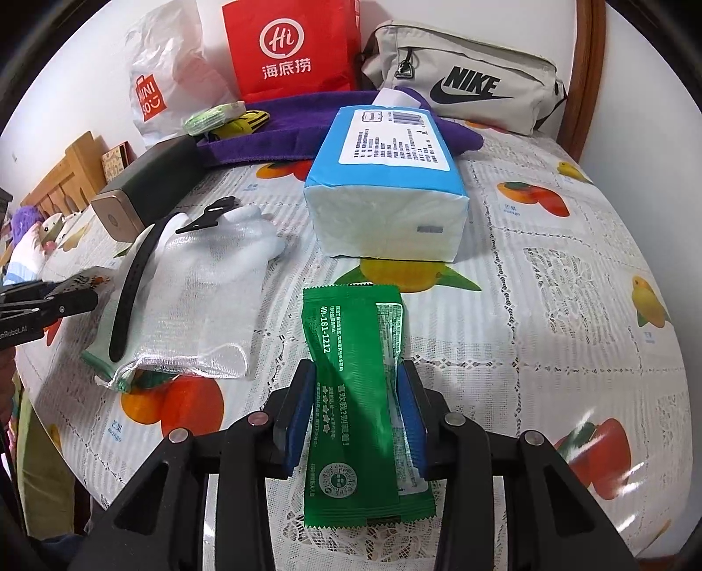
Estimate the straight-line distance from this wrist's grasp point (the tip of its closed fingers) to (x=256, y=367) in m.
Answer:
0.054

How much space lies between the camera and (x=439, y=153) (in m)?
0.147

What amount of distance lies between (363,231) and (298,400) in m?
0.103

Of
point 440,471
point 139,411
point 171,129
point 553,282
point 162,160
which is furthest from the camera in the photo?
point 171,129

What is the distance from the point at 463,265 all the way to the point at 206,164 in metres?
0.302

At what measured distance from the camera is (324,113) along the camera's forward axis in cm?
36.5

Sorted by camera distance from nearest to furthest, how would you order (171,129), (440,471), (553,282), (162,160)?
1. (440,471)
2. (553,282)
3. (162,160)
4. (171,129)

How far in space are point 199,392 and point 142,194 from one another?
0.666 ft

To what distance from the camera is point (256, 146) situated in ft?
0.809

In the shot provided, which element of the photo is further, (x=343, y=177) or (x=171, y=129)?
(x=171, y=129)

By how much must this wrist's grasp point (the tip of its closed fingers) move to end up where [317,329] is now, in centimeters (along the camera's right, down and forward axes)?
(-2.1, -2.1, 0.3)

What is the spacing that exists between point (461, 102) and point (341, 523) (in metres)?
0.514

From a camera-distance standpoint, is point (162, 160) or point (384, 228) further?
point (162, 160)

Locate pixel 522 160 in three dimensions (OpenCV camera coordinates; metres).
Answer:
(0.218, -0.182, 0.273)

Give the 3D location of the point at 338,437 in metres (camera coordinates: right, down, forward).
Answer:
(-0.007, 0.057, 0.100)

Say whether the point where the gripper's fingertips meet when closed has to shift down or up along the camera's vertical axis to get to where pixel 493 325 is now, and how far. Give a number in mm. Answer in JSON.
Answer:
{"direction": "up", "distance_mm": 21}

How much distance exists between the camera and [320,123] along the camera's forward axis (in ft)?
1.090

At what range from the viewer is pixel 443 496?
3.54 inches

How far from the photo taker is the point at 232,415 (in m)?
0.116

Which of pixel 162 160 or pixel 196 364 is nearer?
pixel 196 364

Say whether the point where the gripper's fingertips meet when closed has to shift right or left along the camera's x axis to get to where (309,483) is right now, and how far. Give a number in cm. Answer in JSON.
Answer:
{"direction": "left", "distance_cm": 2.0}

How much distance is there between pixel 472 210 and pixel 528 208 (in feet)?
0.214

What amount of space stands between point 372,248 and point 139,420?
18.2 centimetres

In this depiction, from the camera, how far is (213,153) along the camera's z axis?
0.249 meters

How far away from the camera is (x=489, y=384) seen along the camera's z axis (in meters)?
0.119

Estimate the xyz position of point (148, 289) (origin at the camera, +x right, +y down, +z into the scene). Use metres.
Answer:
(-0.147, -0.007, 0.148)

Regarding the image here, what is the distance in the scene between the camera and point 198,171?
0.253 m
